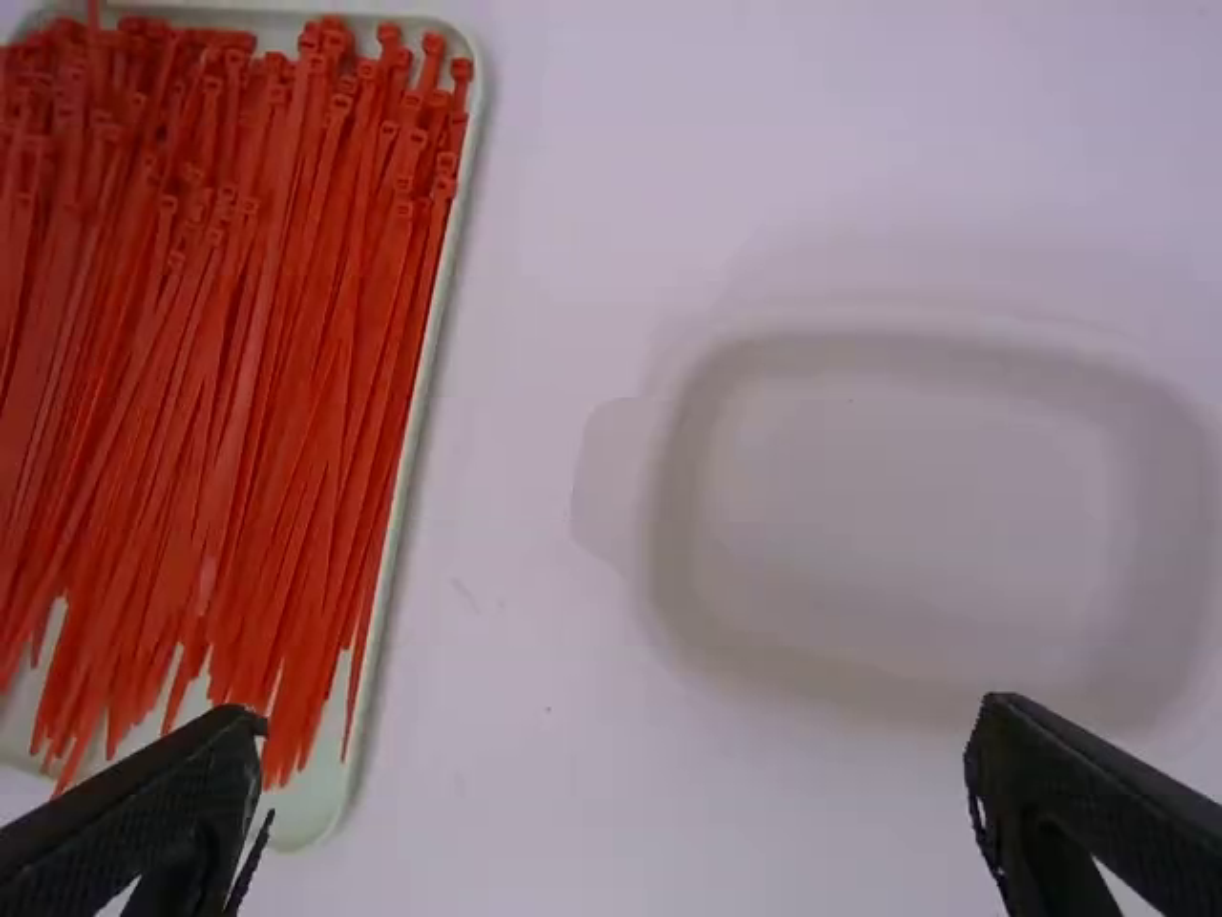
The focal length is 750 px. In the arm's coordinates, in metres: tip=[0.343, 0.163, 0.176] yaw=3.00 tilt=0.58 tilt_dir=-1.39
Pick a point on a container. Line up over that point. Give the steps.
Container: at (917, 516)
Where the gripper would land: (729, 600)
Gap right in the image: about 0.072 m
Gap up in the image: about 0.032 m
Image right, in the arm's axes = (cos(yaw), sin(yaw)) = (cos(3.00), sin(3.00)) = (-0.990, 0.141)
Image up, in the arm's axes = (-sin(yaw), cos(yaw)) = (-0.141, -0.990)
Move = gap right * image right + gap up * image up = 0.072 * (-0.990, 0.141) + 0.032 * (-0.141, -0.990) = (-0.076, -0.022) m
New position = tip + move = (0.343, 0.163) + (-0.076, -0.022) = (0.267, 0.141) m
Length of the move = sqrt((-0.076)^2 + (-0.022)^2) = 0.079 m
Lined up to begin with (within 0.02 m)? 0.079 >= 0.02, so no
